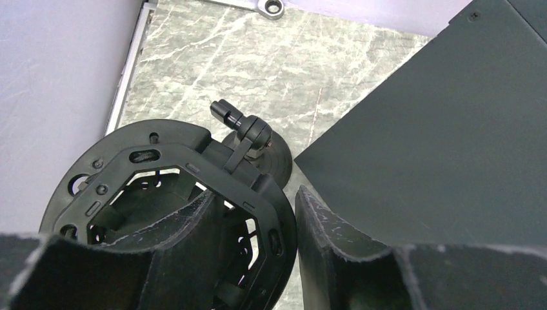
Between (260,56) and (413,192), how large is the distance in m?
0.30

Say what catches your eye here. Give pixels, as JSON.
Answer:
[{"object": "black ring mount", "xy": [161, 148]}]

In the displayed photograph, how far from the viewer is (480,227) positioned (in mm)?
217

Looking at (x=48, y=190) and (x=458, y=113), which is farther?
(x=48, y=190)

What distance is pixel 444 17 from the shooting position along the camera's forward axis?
1.298 ft

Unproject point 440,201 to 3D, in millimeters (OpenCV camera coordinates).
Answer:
(142, 38, 234)

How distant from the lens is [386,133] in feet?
0.79

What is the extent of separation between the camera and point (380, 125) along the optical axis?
0.24m

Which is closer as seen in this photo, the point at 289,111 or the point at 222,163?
the point at 222,163

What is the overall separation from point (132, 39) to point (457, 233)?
0.52 meters

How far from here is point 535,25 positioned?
0.14 m

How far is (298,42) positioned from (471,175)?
317mm

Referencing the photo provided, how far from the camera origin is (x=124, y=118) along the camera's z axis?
1.358 feet

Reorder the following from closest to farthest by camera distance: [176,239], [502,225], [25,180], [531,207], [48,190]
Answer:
[176,239], [531,207], [502,225], [25,180], [48,190]

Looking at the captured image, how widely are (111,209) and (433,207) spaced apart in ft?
0.80

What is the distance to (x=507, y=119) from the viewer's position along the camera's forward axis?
0.17 meters

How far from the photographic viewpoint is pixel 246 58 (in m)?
0.43

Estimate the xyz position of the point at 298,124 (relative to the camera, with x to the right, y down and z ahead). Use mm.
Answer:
(39, -47, 416)
